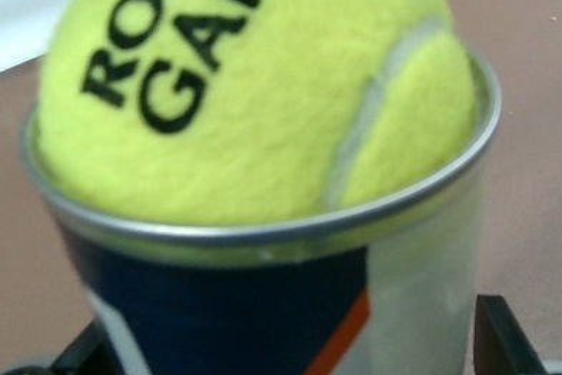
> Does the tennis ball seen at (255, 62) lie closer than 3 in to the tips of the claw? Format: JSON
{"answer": false}
